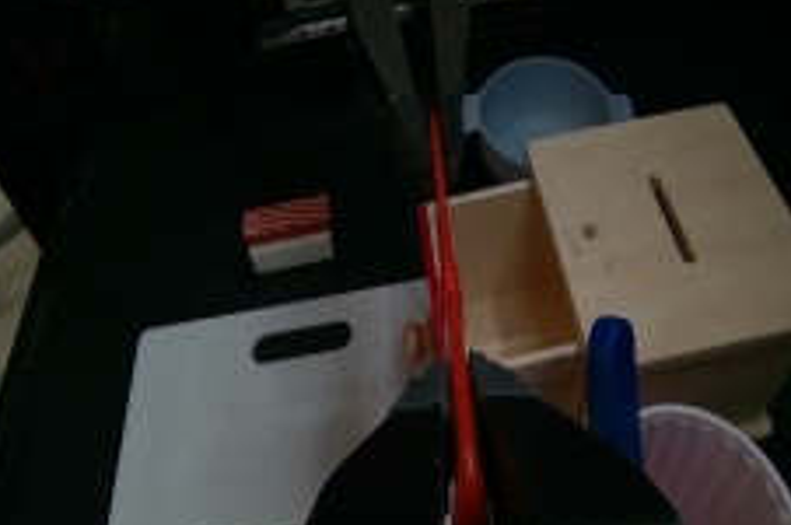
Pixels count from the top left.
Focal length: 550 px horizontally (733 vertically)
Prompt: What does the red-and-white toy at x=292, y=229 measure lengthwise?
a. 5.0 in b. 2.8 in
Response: b.

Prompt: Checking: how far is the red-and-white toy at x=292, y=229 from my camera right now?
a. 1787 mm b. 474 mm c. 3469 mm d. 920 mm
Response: b.

